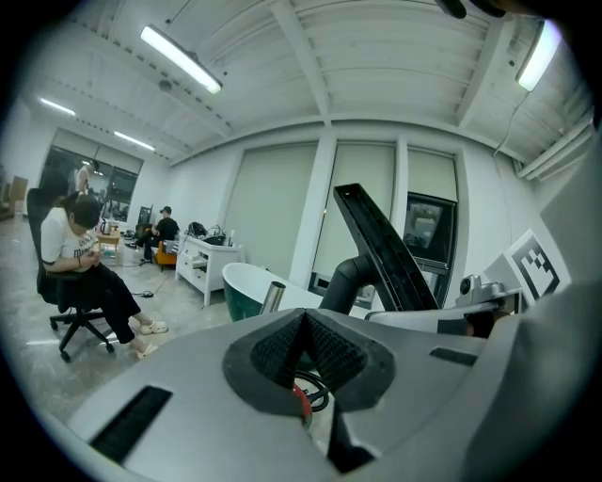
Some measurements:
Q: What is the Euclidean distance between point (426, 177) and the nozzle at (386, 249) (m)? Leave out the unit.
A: 1.99
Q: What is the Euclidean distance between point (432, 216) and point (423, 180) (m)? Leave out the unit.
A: 0.45
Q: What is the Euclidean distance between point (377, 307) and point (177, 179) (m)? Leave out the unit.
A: 5.30
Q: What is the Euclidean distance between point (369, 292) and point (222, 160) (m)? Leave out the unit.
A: 3.32
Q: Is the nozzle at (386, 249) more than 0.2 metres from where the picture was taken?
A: No
